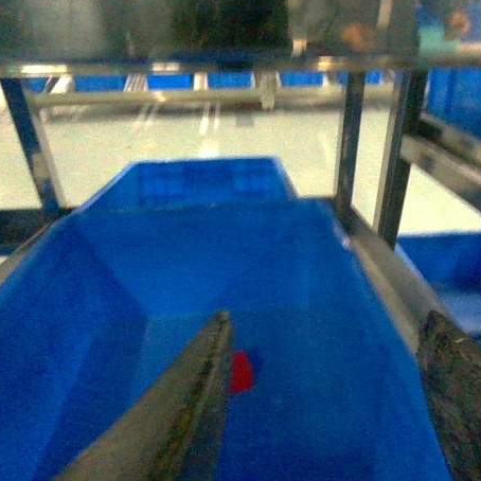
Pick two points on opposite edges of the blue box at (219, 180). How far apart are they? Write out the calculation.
True size ≈ 33.5 cm
Endpoints: (103, 187), (287, 177)
Size in pixels = sqrt((287 - 103)^2 + (187 - 177)^2) = 184 px
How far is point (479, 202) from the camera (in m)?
0.638
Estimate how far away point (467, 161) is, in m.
0.725
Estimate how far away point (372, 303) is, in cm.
34.9
